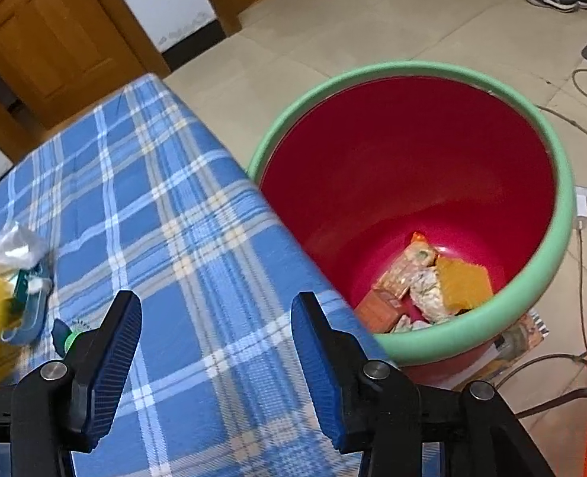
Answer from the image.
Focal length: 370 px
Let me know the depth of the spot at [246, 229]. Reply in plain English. The camera is 222 millimetres from the spot at [246, 229].
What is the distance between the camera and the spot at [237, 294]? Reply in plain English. Roughly 199 millimetres from the viewpoint.
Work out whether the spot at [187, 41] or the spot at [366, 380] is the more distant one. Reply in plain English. The spot at [187, 41] is further away.
